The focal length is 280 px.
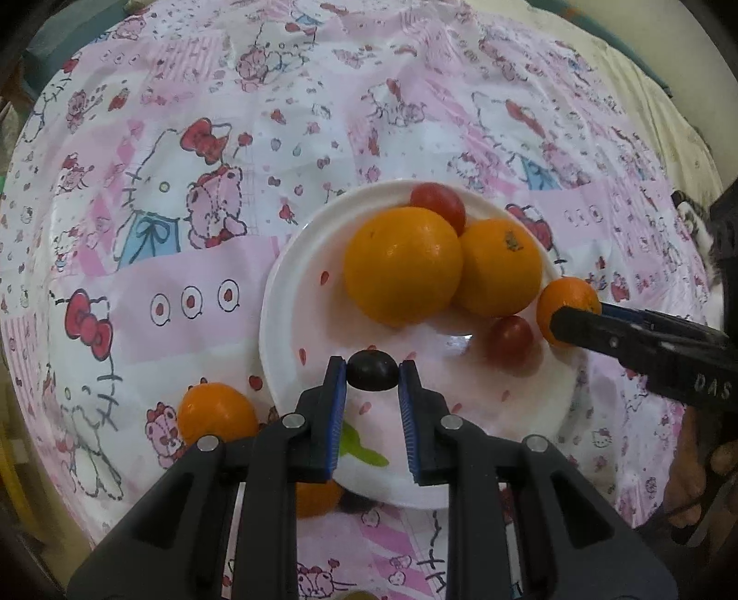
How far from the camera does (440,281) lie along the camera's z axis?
0.430ft

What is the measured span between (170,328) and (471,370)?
182 millimetres

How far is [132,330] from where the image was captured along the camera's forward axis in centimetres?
12.3

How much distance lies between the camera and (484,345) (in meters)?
0.173

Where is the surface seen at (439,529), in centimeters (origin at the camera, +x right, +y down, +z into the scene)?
(4.3, 14.5, 12.9)

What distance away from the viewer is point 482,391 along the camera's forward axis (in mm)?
163

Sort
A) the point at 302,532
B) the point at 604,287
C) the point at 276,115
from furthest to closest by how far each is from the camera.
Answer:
1. the point at 604,287
2. the point at 276,115
3. the point at 302,532

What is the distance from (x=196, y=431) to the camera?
10.3 centimetres

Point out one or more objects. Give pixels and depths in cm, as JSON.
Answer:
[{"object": "dark grape", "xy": [372, 370], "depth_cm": 11.3}, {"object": "white plate", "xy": [281, 296], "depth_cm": 14.1}]

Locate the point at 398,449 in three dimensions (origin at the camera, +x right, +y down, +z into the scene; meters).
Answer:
(0.015, 0.083, 0.139)

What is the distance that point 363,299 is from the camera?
0.463 ft

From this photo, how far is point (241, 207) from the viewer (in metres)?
0.159

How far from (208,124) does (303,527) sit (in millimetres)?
291

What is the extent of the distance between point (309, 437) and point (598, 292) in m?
0.266

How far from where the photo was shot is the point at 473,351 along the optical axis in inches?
6.74

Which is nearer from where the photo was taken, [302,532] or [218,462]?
[218,462]

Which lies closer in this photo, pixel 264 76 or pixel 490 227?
pixel 490 227

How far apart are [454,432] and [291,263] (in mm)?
115
